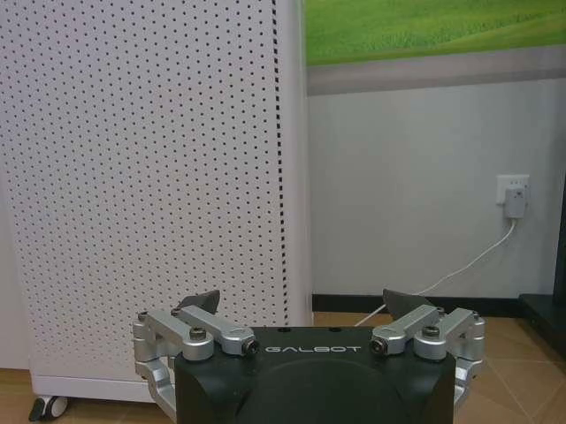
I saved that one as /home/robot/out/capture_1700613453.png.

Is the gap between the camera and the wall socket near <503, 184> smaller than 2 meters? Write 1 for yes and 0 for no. 1
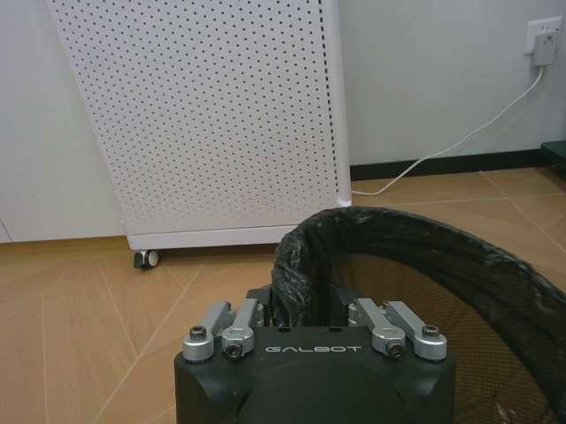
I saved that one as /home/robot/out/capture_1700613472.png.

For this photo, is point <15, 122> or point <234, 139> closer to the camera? point <234, 139>
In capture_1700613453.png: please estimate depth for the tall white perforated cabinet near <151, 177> about 0.582 meters
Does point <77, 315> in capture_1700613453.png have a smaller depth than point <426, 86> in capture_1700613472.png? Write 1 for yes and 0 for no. 1
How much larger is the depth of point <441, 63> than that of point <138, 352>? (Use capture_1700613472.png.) about 0.433 meters
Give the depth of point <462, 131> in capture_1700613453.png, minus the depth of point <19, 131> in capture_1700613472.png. 0.158 meters
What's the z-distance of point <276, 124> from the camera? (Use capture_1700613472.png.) about 0.684 meters
